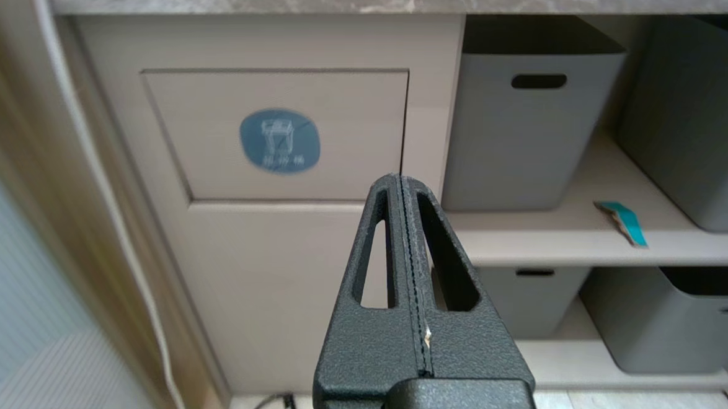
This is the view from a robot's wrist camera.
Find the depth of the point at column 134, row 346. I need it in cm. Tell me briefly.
Approximately 60.8 centimetres.
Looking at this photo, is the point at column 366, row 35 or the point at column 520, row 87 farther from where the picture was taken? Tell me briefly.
The point at column 520, row 87.
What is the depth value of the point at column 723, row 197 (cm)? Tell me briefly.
Somewhere near 64.9 centimetres.
